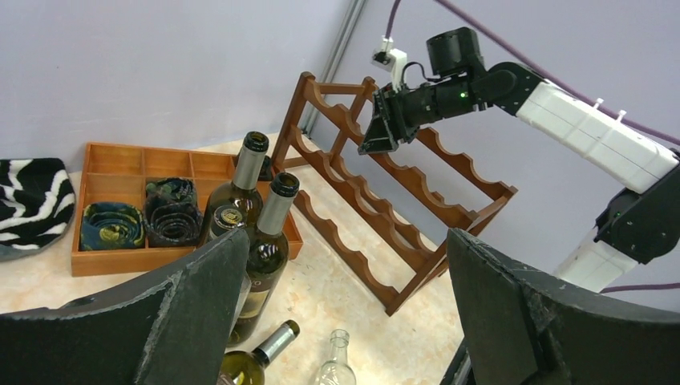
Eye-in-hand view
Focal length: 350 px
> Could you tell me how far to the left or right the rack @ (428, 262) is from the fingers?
134 millimetres right.
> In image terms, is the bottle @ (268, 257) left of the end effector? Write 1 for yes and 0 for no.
1
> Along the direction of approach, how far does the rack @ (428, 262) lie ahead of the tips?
196 millimetres.
